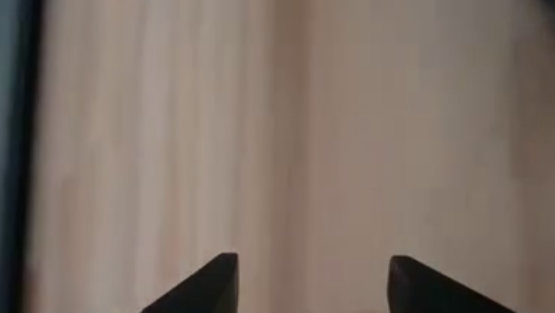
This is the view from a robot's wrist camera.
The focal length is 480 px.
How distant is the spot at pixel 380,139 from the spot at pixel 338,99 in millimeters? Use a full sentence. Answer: The vector from the spot at pixel 338,99 to the spot at pixel 380,139 has a length of 36 millimeters.
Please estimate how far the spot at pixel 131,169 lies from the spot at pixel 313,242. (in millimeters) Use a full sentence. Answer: Taking depth into account, the spot at pixel 131,169 and the spot at pixel 313,242 are 163 millimeters apart.
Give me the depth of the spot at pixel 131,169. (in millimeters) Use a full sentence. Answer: In camera coordinates, the spot at pixel 131,169 has a depth of 365 millimeters.
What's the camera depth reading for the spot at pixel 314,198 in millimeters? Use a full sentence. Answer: The camera is separated from the spot at pixel 314,198 by 281 millimeters.
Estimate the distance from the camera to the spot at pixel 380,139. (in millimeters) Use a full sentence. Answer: The spot at pixel 380,139 appears at a camera distance of 266 millimeters.
